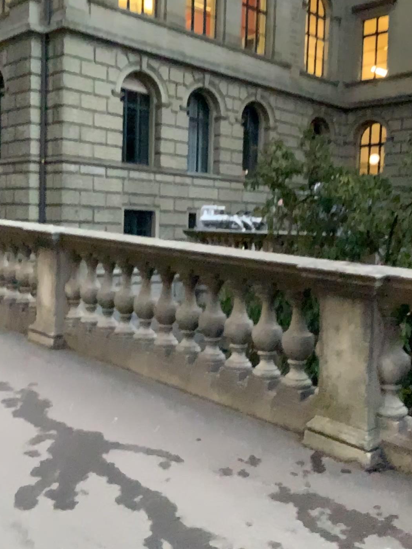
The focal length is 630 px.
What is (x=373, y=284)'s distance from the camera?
10.9 ft

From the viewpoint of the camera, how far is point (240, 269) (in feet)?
13.8

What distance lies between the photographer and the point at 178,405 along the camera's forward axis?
14.0 feet

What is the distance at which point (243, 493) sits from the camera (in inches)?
120

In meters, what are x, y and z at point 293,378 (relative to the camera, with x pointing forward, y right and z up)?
(3.98, 0.55, -0.66)

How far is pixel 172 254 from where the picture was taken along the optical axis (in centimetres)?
464

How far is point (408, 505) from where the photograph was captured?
2.97 m

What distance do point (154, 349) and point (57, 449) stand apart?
148 cm

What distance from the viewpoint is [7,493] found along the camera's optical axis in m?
2.98

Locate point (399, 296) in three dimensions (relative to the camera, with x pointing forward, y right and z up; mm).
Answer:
(3298, 1020, -114)

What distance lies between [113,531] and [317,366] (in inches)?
65.9

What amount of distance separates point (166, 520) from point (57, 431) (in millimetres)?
1171

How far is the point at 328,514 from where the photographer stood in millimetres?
2875

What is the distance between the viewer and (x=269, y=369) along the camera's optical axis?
4096 millimetres

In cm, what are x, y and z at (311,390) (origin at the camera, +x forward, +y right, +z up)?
(393, 66, -72)
